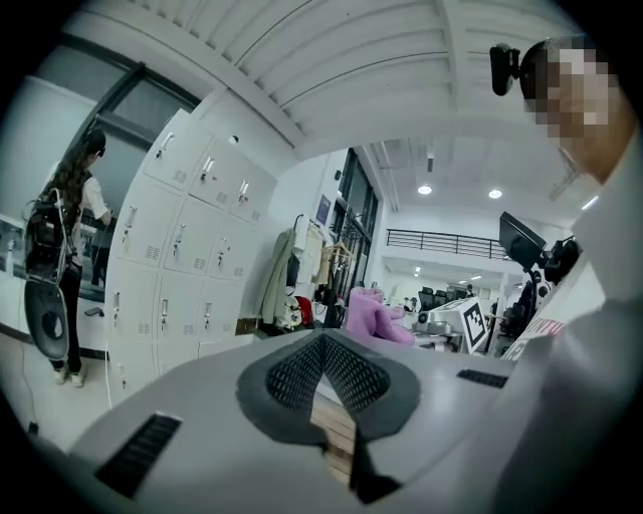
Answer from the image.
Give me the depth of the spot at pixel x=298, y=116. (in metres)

about 1.471 m

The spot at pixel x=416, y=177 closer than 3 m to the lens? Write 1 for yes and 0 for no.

0

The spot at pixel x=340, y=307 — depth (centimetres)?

about 252.5 cm

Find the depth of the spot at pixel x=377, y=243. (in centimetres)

about 575.4 cm

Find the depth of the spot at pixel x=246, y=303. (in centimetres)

about 157.0 cm

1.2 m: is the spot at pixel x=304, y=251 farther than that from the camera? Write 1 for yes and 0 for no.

1

